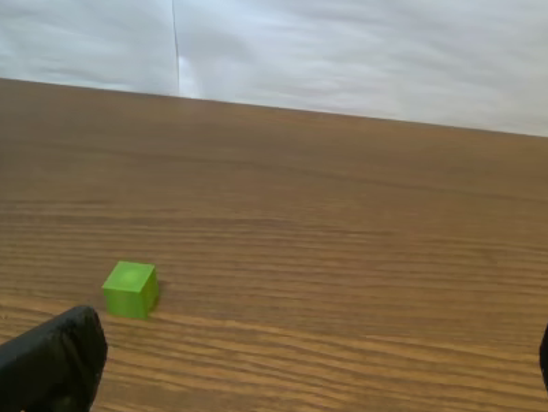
Input: The green cube less wide than 2.1 inches?
Output: Yes
